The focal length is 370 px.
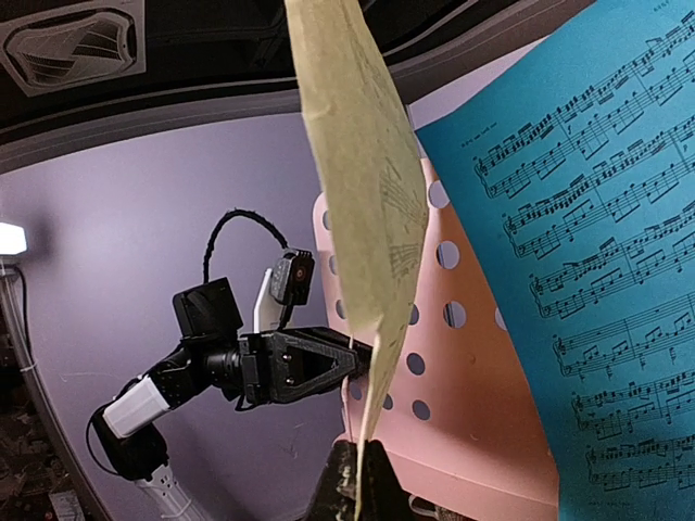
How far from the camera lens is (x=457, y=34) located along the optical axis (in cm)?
218.6

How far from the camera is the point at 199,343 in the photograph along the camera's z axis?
380 millimetres

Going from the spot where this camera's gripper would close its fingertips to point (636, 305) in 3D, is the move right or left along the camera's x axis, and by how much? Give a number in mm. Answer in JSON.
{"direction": "right", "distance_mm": 148}

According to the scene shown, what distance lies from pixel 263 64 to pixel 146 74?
1034 millimetres

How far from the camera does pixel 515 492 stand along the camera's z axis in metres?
0.220

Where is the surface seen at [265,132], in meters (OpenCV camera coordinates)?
(-0.196, -0.280, 0.780)

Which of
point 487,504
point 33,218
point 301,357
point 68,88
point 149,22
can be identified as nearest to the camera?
point 487,504

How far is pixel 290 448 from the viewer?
801 millimetres

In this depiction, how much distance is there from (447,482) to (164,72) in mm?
3162

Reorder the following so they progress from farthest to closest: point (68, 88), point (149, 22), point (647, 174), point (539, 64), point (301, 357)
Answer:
point (149, 22) > point (68, 88) > point (301, 357) > point (539, 64) > point (647, 174)

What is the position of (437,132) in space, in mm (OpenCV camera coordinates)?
(56, -83, 231)

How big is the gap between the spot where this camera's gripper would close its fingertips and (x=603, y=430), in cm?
17.3

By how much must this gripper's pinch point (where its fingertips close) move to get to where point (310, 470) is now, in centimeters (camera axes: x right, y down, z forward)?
(-10.9, 48.2, 72.8)

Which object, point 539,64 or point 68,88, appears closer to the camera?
point 539,64

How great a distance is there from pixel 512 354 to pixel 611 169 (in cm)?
12.9

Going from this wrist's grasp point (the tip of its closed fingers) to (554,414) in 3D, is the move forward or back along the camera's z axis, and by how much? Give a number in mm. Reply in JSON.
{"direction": "forward", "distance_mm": 101}

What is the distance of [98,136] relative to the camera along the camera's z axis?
2209 millimetres

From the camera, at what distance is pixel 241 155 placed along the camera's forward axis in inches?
29.78

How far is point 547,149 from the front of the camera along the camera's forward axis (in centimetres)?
17.9

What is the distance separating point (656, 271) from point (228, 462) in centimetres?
87.1

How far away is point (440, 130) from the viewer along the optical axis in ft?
0.748

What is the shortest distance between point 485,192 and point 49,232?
0.777m

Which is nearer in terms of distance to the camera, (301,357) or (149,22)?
(301,357)

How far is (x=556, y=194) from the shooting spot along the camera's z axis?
0.181 meters

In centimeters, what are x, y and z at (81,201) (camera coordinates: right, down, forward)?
(-54.7, -11.4, 60.1)
